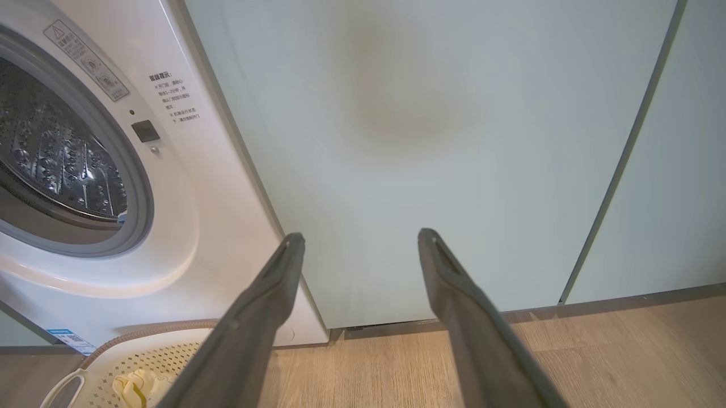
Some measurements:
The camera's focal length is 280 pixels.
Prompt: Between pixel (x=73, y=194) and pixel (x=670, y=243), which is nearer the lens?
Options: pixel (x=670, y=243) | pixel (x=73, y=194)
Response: pixel (x=670, y=243)

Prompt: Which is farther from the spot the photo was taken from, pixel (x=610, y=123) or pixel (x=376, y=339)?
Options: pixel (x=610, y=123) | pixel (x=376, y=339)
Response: pixel (x=376, y=339)

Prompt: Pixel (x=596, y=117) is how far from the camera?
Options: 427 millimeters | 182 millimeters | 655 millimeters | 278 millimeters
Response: 278 millimeters

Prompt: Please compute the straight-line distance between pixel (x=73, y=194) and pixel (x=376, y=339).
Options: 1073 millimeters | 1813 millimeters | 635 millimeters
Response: 635 millimeters

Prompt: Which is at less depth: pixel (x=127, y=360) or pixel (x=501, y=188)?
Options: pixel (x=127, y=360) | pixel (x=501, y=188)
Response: pixel (x=501, y=188)

